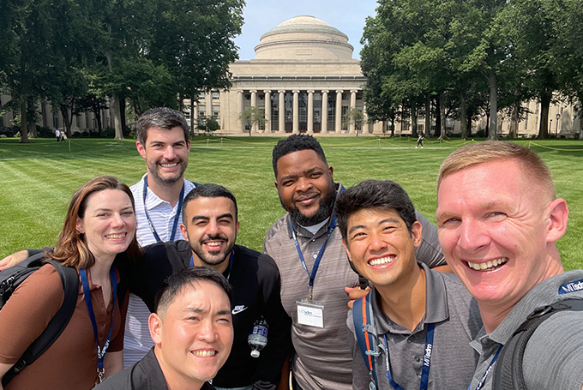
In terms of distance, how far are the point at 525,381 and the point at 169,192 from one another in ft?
11.7

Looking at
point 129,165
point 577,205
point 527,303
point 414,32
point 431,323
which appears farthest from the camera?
point 414,32

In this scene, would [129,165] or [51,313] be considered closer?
[51,313]

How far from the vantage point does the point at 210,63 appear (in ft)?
163

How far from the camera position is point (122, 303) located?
3.06 meters

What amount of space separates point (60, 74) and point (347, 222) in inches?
1512

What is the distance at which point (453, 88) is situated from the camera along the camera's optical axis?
49594 mm

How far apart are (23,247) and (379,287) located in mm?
8210

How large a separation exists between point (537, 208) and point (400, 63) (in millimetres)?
42791

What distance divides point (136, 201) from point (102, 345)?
1.66 m

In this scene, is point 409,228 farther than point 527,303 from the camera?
Yes

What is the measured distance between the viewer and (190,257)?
3262mm

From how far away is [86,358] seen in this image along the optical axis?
2.70m

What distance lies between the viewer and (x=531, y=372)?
1.23 metres

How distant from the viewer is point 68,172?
18.5 meters

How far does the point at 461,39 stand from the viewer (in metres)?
37.0

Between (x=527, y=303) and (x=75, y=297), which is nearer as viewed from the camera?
(x=527, y=303)

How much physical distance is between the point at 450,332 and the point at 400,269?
440 mm

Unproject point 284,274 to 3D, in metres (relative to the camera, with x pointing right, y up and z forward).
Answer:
(-0.06, -0.66, 3.28)

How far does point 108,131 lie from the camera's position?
57688 millimetres

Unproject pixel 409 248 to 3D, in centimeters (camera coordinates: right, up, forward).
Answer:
(70, -32, 238)

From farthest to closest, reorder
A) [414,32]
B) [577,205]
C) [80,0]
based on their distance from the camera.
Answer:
1. [414,32]
2. [80,0]
3. [577,205]

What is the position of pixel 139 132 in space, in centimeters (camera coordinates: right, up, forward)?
(-162, 67, 425)
